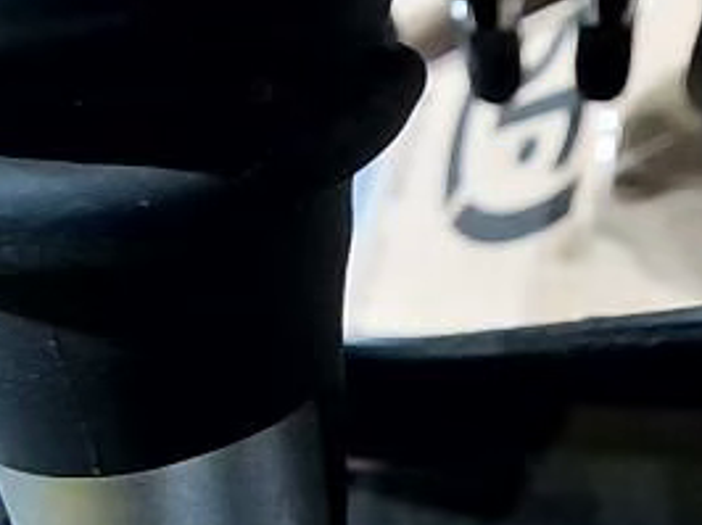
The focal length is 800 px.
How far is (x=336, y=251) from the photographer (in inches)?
3.16

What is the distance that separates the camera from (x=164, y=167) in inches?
2.48

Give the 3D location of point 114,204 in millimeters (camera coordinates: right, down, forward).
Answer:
(-17, -4, 63)

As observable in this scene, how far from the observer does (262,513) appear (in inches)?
3.33

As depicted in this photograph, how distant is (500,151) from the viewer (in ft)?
0.939

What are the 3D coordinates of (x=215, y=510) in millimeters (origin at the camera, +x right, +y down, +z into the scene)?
(-12, 23, 82)

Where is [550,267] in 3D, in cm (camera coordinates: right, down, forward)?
(6.0, 0.2, 23.6)

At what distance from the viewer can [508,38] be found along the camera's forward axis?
16.2 centimetres

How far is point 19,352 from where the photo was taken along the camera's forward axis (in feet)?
0.238

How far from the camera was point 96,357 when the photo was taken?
72 mm

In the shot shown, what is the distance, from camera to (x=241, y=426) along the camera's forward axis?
3.15 inches

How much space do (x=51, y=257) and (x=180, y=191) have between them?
10mm

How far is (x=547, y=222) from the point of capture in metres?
0.245
